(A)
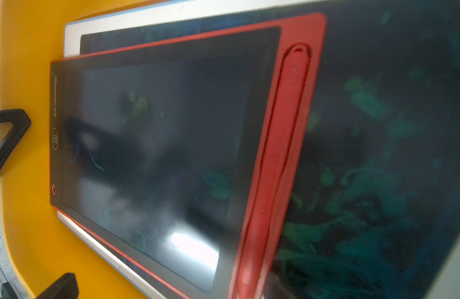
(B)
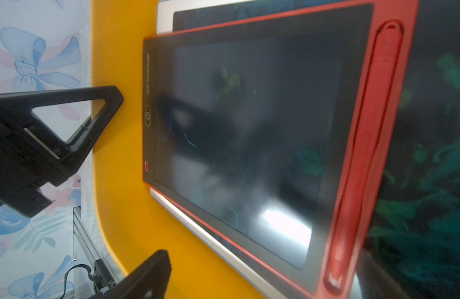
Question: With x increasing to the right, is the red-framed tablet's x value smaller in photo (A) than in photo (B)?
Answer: yes

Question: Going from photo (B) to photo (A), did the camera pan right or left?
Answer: right

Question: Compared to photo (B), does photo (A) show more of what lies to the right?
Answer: yes

